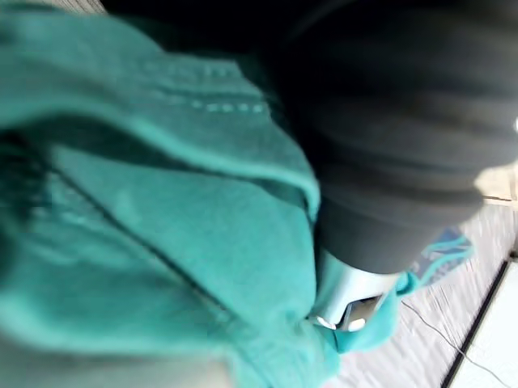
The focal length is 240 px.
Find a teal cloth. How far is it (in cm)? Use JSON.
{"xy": [186, 264], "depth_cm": 7.8}
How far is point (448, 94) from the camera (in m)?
0.070
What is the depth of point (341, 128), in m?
0.082
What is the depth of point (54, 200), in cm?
6.8
